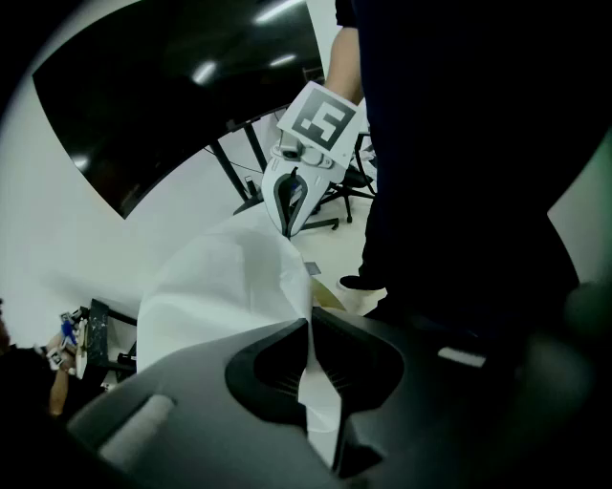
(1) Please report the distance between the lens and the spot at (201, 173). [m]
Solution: about 0.762 m
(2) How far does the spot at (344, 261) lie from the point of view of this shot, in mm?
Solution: about 1113 mm
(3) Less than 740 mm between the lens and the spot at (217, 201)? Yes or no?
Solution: no
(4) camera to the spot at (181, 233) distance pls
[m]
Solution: about 0.817 m
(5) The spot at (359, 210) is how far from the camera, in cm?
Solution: about 139.3 cm
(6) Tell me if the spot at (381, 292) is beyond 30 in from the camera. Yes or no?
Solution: yes
